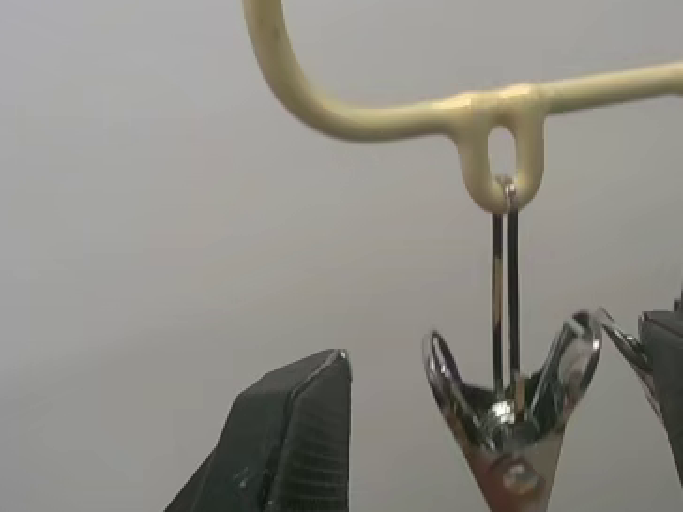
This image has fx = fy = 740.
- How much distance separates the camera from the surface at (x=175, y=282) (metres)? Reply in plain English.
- From the viewpoint of this photo, the surface at (x=175, y=282) is 0.688 metres away.
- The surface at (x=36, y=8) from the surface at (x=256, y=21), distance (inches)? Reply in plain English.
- In the real scene, the surface at (x=36, y=8) and the surface at (x=256, y=21) are separated by 22.3 inches, point to point.
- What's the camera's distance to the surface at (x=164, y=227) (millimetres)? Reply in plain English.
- The distance between the lens and the surface at (x=164, y=227) is 674 millimetres.
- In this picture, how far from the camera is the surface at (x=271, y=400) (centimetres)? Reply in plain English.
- The camera sees the surface at (x=271, y=400) at a depth of 8.3 centimetres.
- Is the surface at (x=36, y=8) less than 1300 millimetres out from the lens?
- yes
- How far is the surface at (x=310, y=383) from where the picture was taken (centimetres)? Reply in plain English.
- From the lens, the surface at (x=310, y=383) is about 8.9 centimetres away.
